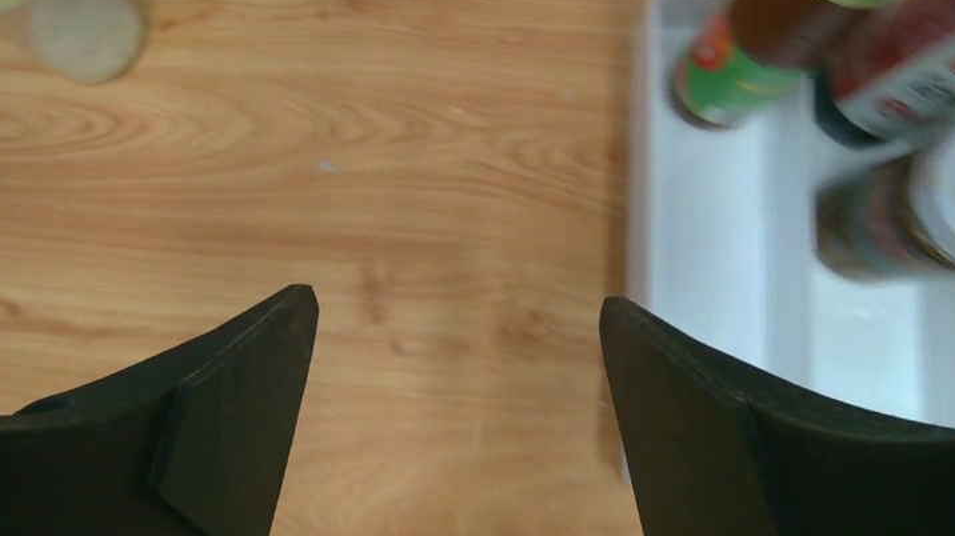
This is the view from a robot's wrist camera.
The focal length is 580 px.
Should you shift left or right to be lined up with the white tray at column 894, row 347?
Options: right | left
right

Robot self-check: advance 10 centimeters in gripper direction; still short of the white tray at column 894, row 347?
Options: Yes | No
No

